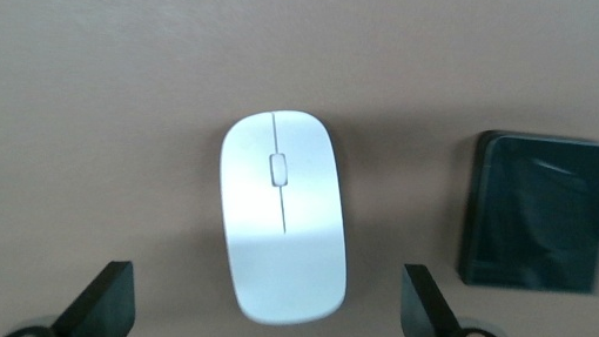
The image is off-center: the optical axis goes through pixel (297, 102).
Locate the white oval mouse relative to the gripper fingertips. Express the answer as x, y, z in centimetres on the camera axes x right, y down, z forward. 0.4, -0.9, 4.3
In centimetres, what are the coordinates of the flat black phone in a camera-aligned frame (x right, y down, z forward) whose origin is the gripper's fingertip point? 12.5, -0.9, 5.1
